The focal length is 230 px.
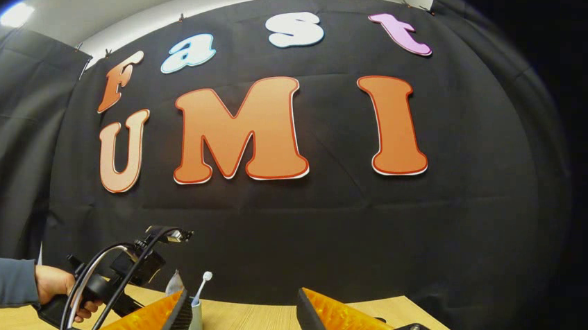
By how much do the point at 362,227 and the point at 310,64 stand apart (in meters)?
0.488

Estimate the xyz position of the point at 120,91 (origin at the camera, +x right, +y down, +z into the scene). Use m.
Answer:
(-0.666, -0.383, 0.659)

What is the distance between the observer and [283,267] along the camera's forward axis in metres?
0.481

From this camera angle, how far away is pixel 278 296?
0.471 m

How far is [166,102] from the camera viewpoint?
598mm

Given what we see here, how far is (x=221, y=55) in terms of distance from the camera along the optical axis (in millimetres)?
616

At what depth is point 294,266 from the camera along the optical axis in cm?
47.9

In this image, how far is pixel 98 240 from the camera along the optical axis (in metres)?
0.540

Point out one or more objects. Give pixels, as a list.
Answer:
- cup (194, 329)

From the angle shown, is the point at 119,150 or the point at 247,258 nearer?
the point at 247,258

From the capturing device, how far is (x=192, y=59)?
2.088ft

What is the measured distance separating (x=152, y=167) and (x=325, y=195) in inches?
19.37

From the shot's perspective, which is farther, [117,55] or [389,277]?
[117,55]

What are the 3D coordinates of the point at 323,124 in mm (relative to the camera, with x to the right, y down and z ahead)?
(71, -108, 515)

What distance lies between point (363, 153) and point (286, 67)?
0.331 meters

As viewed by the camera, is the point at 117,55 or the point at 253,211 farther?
the point at 117,55

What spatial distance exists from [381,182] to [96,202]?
0.939 metres

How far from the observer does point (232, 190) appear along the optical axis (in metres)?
0.518
